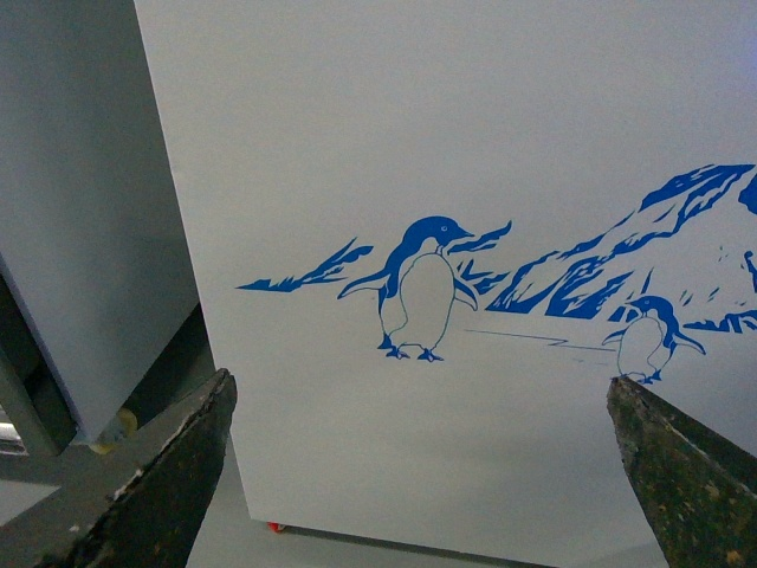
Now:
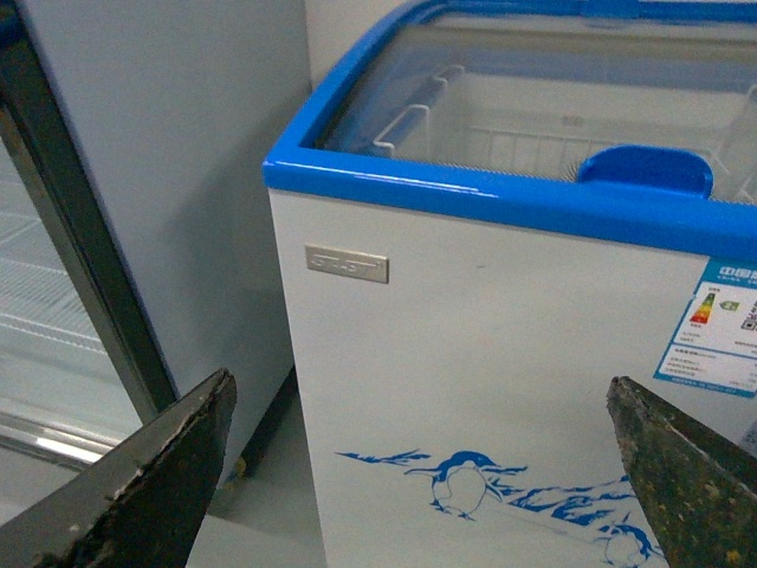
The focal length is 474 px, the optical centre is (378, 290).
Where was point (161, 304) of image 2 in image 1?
[75, 362]
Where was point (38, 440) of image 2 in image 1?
out of view
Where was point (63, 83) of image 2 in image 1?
out of view
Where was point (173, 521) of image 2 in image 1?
on the gripper
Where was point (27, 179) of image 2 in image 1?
out of view
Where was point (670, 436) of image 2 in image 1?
on the gripper
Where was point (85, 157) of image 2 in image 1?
out of view
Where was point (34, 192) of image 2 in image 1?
out of view
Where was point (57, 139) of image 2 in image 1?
out of view
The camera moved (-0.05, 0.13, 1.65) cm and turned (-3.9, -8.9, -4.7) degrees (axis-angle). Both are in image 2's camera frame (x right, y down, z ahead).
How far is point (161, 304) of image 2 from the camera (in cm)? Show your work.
Match in image 1: (75, 362)
Lens distortion: small
Corrected for the turn = (75, 362) rotated by (3.9, 8.9, 4.7) degrees = (168, 305)
Disparity in x = 168 - 161 = 7 px, too small to triangulate
Estimated depth ≈ 61.0 cm
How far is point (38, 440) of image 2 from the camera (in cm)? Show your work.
Match in image 1: out of view, so can't triangulate
Estimated depth ≈ 89.8 cm
